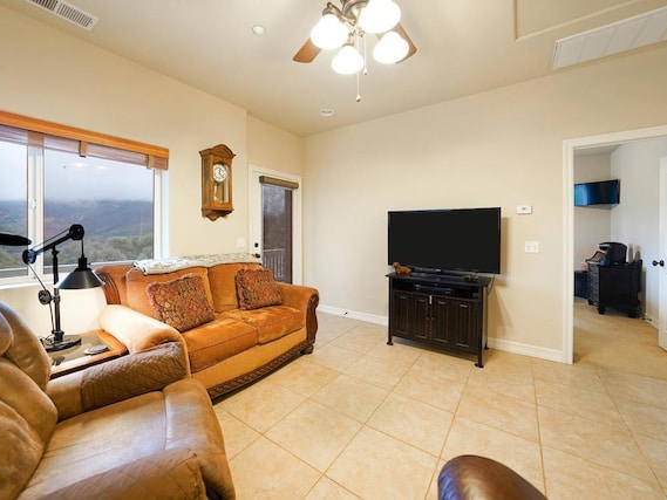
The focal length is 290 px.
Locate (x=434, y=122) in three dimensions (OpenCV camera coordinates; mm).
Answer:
(1181, -1518, 3483)

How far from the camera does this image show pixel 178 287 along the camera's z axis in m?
2.29

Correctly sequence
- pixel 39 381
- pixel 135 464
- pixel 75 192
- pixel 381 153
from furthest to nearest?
pixel 381 153 → pixel 75 192 → pixel 39 381 → pixel 135 464

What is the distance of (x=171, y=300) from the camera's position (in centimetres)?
217

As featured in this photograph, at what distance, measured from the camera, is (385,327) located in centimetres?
386

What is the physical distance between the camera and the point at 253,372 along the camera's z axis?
7.65ft

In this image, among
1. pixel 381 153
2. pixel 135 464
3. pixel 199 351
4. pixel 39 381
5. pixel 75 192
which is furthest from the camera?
pixel 381 153

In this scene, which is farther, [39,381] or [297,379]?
[297,379]

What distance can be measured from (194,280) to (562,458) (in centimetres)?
278

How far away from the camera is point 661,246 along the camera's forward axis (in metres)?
3.25

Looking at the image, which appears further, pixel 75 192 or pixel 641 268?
pixel 641 268

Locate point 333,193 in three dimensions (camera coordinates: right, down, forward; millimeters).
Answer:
(-17, -846, 4322)

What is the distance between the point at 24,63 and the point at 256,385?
2943 mm

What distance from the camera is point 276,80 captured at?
286 centimetres

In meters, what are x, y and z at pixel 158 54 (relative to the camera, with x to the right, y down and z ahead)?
(-1.51, -1.69, 2.40)

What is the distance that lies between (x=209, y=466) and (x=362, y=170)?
12.2 feet

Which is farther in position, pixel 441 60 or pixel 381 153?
pixel 381 153

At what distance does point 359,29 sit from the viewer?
1814mm

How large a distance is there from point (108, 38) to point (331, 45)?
1935 mm

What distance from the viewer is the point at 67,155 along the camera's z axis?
2270 millimetres

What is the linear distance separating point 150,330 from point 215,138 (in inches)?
91.1

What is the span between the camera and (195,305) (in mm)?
2295

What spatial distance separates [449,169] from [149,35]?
123 inches
